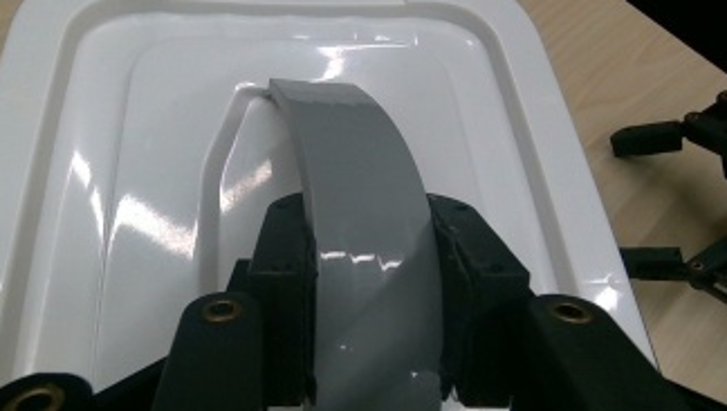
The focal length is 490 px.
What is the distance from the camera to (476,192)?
14.9 cm

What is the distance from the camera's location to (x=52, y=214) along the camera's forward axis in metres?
0.117

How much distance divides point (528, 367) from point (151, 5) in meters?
0.157

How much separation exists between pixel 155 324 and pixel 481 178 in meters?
0.101

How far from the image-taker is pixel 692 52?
441mm

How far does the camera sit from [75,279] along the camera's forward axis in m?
0.111

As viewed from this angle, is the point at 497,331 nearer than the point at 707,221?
Yes

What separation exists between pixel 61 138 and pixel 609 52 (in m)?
0.422

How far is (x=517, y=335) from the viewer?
0.075m

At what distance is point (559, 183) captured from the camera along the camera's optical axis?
143 mm

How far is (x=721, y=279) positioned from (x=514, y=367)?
0.833 feet

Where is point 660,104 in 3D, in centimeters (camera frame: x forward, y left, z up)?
(40.3, -23.5, 8.0)

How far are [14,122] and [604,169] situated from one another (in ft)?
1.166

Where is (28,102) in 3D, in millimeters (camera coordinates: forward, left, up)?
(121, 88, 27)

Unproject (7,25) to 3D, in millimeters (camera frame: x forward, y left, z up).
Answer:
(314, 243, 123)

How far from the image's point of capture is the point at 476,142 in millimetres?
162

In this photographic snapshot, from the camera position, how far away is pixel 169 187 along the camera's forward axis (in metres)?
0.133

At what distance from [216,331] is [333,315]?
0.020 m

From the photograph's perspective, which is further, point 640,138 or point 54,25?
point 640,138

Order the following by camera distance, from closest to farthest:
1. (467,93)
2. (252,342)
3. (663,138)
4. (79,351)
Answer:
(252,342)
(79,351)
(467,93)
(663,138)

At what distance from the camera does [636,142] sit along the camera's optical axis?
0.346m

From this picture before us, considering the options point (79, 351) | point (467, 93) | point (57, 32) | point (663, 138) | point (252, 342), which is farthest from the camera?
point (663, 138)
